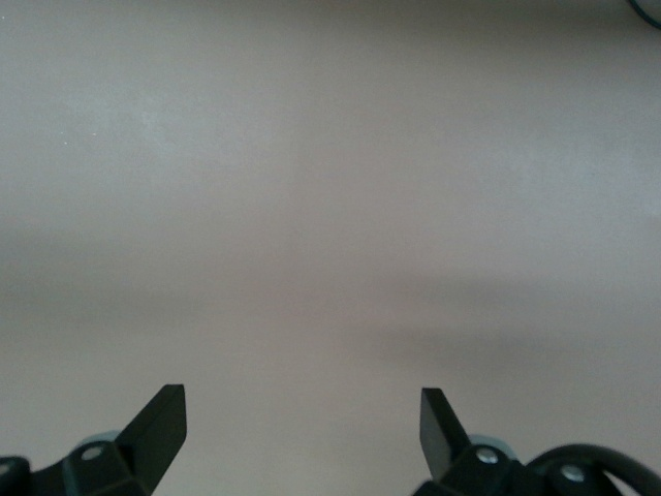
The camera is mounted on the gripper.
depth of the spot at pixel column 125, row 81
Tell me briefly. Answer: About 494mm.
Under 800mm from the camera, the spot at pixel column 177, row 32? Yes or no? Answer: Yes.
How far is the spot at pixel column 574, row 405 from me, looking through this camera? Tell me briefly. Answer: Around 563mm.
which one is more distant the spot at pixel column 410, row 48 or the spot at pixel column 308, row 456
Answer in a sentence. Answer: The farther one is the spot at pixel column 308, row 456.
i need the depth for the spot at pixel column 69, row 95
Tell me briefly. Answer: About 496mm.
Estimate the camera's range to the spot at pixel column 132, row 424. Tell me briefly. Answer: Close to 120mm.
